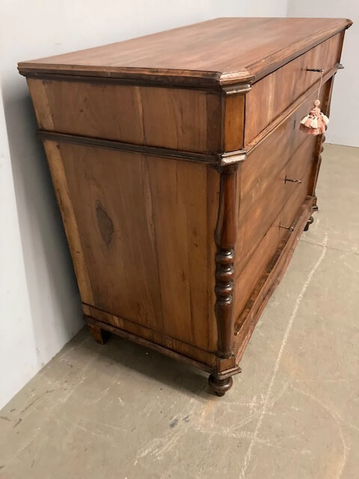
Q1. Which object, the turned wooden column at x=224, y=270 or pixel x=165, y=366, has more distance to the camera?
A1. Pixel x=165, y=366

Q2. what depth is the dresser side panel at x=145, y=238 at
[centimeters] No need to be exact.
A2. 202 cm

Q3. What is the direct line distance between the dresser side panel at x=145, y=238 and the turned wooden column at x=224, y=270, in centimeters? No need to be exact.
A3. 27 cm

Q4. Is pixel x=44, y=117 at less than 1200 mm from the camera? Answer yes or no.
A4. No

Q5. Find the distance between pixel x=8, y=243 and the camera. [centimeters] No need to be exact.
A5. 207 cm

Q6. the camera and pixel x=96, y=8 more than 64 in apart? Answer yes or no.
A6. Yes

